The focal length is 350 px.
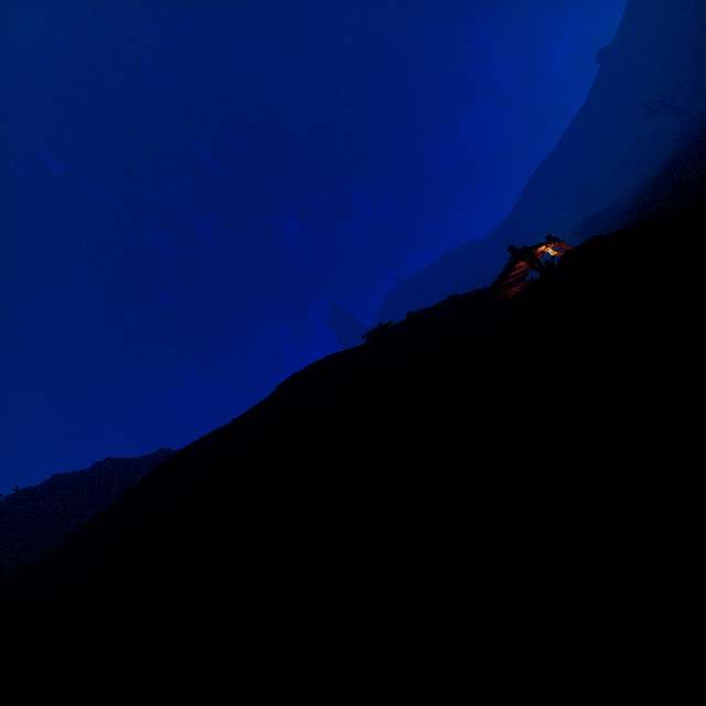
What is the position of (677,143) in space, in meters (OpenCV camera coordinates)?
(39.80, -25.61, 43.25)

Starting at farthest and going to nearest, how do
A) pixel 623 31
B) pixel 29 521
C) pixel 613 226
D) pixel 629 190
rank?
pixel 623 31, pixel 629 190, pixel 613 226, pixel 29 521

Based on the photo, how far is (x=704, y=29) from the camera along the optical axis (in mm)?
48094

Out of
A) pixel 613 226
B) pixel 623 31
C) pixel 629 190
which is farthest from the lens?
pixel 623 31

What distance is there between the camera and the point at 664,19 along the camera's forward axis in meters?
58.1

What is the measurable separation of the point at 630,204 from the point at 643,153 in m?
31.2

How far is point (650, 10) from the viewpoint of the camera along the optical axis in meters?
64.8

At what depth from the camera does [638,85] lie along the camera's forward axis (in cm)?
6650

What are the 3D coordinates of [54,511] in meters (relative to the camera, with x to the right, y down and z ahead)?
(-20.53, 10.89, 24.28)

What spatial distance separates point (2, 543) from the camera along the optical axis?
21578 mm

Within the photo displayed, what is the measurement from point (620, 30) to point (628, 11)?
119 inches

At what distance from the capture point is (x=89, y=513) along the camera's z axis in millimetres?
23484

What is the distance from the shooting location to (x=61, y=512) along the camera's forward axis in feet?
79.2

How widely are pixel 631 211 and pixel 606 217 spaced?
24117mm

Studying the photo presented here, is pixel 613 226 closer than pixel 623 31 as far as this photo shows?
Yes

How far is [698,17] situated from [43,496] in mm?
95528

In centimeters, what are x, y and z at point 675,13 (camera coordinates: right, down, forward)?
(5116, -5378, 5597)

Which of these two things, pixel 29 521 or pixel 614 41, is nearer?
pixel 29 521

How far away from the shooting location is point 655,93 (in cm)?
5991

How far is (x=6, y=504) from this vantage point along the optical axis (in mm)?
25688

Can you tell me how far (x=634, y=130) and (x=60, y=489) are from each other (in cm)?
10074

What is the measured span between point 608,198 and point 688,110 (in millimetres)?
14299
